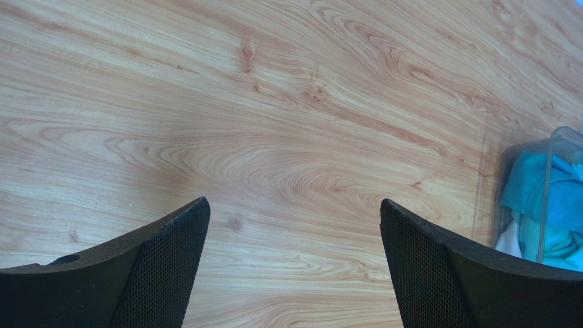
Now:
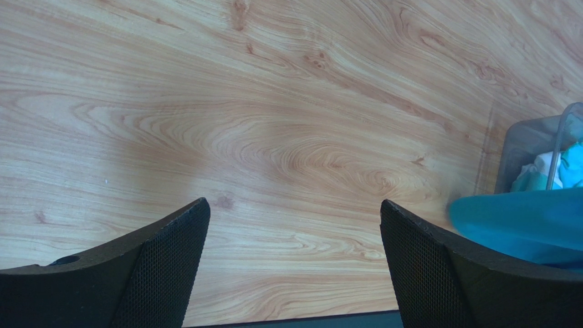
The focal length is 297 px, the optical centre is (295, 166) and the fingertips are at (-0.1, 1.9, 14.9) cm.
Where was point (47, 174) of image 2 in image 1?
[82, 198]
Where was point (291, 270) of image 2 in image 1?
[297, 290]
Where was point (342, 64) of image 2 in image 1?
[339, 97]
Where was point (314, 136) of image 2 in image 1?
[315, 163]
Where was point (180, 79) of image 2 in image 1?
[195, 115]
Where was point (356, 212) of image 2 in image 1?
[358, 234]
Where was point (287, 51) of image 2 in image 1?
[289, 88]
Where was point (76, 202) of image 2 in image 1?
[104, 223]
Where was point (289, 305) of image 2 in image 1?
[296, 325]
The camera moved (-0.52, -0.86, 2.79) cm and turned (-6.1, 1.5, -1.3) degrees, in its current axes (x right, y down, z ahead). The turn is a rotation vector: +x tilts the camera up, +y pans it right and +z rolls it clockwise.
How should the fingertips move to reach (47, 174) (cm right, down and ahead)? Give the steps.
Same point in image 1: (82, 198)
Lens distortion: small
With the camera's turn undone = (82, 198) rotated by (6.1, -1.5, 1.3) degrees = (71, 162)
Parallax in x = 71 − 47 = 24 px
Pixels from centre = 71 − 295 = -224 px
Depth = (focal length × move right − pixels from centre × move ahead) / parallax = (297 × (-0.52) − (-224) × 2.79) / 24 = (-154.44 − (-624.96)) / 24 = 470.52 / 24 = 19.6 cm
Right of the camera ≈ -16.6 cm
Down from the camera ≈ 0.5 cm
From the fingertips = (right, down, depth) − fingertips = (-16.6, 0.5, 19.6) − (-0.1, 1.9, 14.9) = (-16.5, -1.4, 4.7) cm
Between the fingers? no
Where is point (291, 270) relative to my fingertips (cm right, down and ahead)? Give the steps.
Same point in image 1: (297, 290)
Lens distortion: small
With the camera's turn undone = (297, 290) rotated by (6.1, -1.5, 1.3) degrees = (287, 254)
Parallax in y = 254 − 270 = -16 px
Pixels from centre = 254 − 166 = 88 px
Depth = (focal length × move down − pixels from centre × move ahead) / parallax = (297 × (-0.86) − 88 × 2.79) / (-16) = (-255.42 − 245.52) / (-16) = -500.94 / (-16) = 31.3 cm
Right of the camera = (x − centre x) × depth / focal length = (291 − 295) × 31.3 / 297 = -0.4 cm
Down from the camera = (y − centre y) × depth / focal length = (270 − 166) × 31.3 / 297 = 11.0 cm
From the fingertips = (right, down, depth) − fingertips = (-0.4, 11.0, 31.3) − (-0.1, 1.9, 14.9) = (-0.3, 9.1, 16.4) cm
Between the fingers? no
